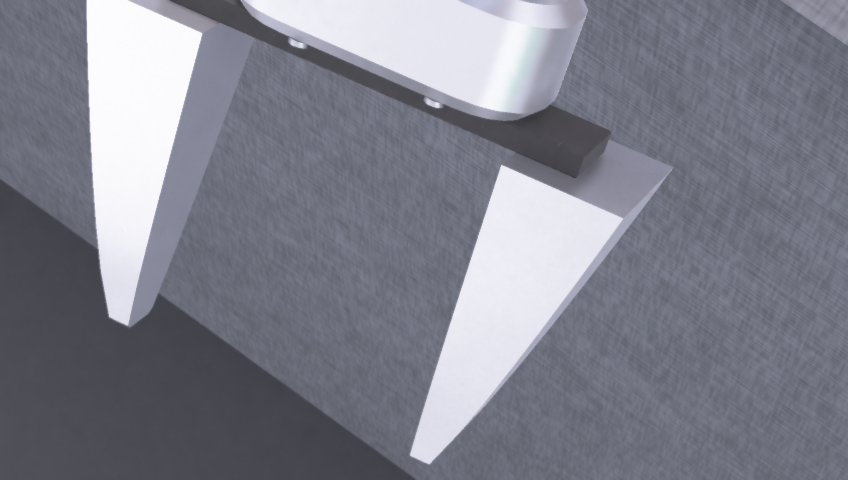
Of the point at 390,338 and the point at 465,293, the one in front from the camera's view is the point at 465,293.
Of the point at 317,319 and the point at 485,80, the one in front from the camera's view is the point at 485,80.
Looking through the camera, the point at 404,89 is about 77.5 cm away.
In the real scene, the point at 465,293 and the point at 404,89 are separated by 4.8 cm, point to point.
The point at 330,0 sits 76.5 cm from the camera.
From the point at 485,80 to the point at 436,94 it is 1.2 cm.
